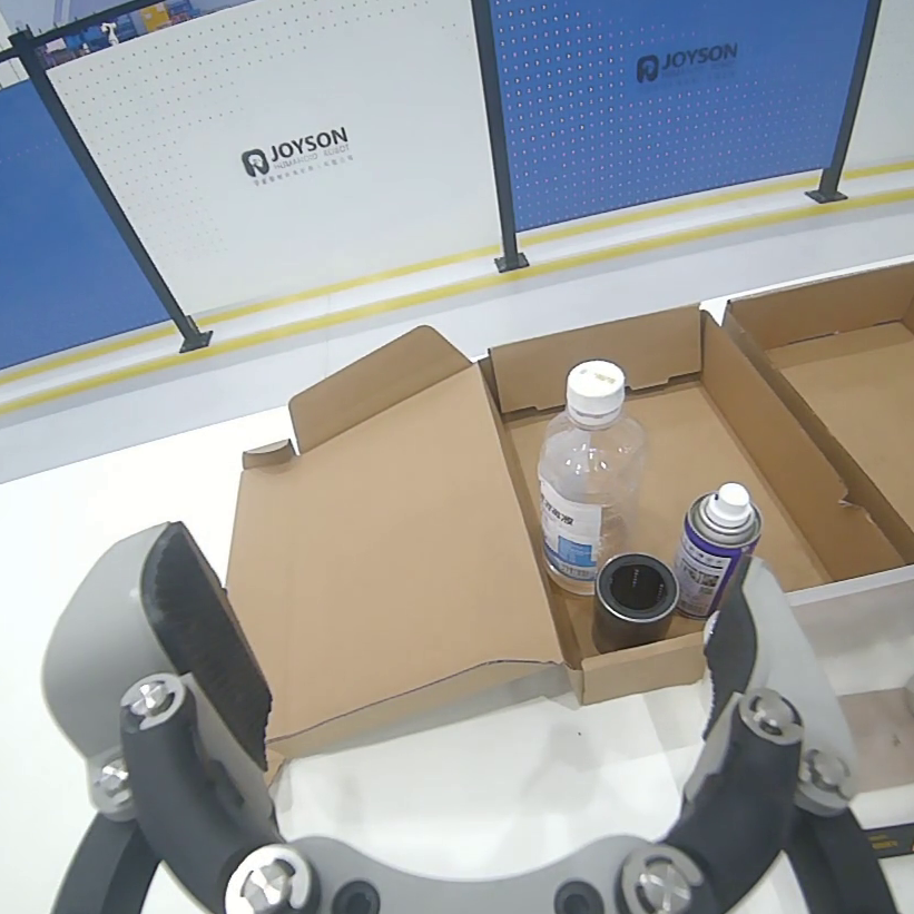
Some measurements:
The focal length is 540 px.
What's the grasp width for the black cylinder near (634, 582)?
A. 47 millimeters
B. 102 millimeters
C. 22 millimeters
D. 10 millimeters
A. 47 millimeters

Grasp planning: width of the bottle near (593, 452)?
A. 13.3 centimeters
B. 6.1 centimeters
B. 6.1 centimeters

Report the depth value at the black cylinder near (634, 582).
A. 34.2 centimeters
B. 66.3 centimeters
A. 34.2 centimeters

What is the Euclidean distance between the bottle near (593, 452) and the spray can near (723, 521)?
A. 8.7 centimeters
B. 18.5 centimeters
A. 8.7 centimeters

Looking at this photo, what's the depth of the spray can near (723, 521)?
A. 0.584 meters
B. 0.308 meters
B. 0.308 meters

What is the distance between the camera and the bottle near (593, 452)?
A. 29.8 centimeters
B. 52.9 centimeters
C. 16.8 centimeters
A. 29.8 centimeters

